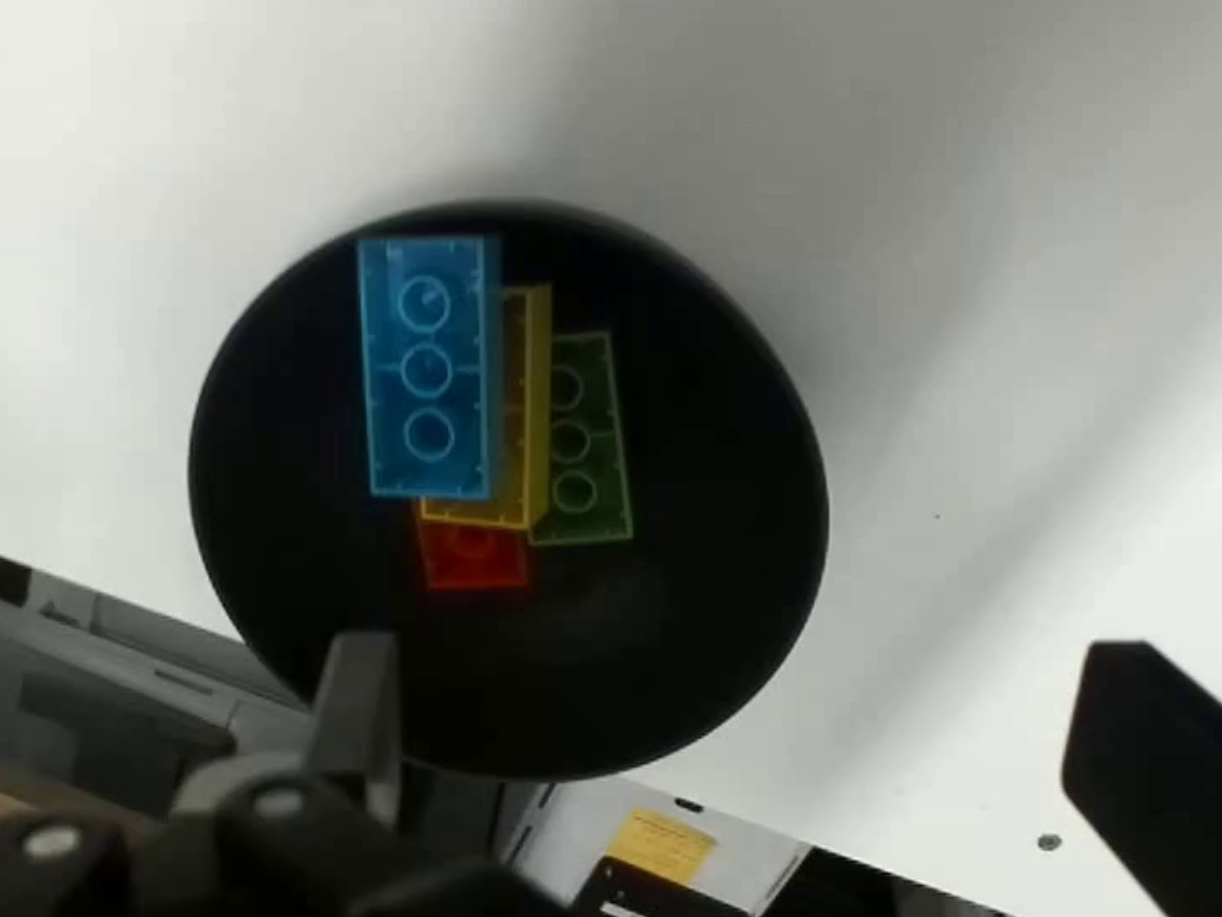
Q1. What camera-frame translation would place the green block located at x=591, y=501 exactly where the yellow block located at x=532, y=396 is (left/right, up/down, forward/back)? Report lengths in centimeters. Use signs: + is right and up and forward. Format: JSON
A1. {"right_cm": -1.9, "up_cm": 2.3, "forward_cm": -4.7}

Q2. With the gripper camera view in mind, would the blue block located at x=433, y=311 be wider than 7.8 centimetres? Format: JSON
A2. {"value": false}

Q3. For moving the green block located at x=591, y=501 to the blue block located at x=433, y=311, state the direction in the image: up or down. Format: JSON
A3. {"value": "up"}

